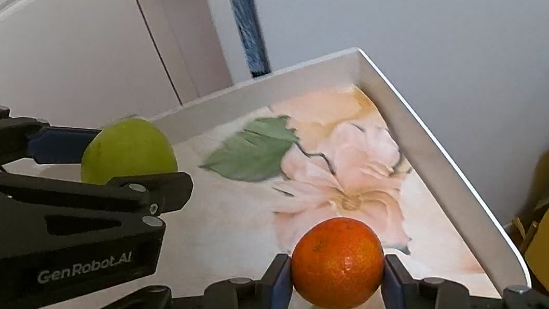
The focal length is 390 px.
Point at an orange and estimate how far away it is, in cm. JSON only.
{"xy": [338, 263], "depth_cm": 12.5}
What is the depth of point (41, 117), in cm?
100.5
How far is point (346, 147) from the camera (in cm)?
25.8
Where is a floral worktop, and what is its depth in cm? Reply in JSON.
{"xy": [235, 227], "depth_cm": 23.1}
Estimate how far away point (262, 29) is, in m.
0.311
